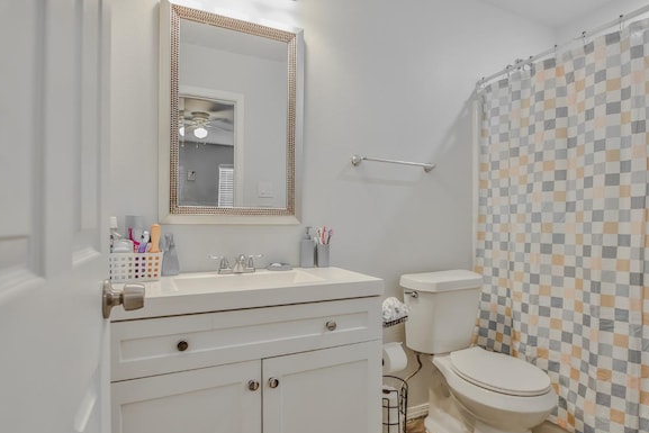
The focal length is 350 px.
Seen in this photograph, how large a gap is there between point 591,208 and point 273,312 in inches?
57.6

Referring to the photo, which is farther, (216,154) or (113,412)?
(216,154)

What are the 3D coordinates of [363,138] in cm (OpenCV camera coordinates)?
(21, -42, 191)

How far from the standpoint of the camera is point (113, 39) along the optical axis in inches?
55.6

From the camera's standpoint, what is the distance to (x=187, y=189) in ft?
5.04

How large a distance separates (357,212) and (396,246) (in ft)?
1.03

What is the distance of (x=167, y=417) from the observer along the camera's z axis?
1046 mm

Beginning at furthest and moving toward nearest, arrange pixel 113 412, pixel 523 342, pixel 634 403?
pixel 523 342 > pixel 634 403 > pixel 113 412

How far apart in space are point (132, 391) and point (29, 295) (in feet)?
3.01

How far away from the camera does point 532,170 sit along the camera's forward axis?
1826 millimetres

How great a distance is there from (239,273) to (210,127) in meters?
0.66

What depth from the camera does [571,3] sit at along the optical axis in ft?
7.32

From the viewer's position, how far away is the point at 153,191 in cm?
149

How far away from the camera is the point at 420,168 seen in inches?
81.2

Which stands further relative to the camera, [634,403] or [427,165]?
[427,165]

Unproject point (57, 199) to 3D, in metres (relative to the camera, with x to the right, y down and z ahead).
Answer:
(-0.25, -0.02, 0.34)

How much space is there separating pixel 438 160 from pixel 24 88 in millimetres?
2074

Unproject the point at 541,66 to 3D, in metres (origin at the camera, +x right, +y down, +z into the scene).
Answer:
(1.12, -0.77, 1.81)

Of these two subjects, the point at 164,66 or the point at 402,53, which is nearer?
the point at 164,66

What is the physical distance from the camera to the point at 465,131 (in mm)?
2197

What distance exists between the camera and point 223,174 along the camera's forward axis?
1.61 metres

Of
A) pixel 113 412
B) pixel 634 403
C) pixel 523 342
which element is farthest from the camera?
pixel 523 342

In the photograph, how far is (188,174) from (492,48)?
204cm
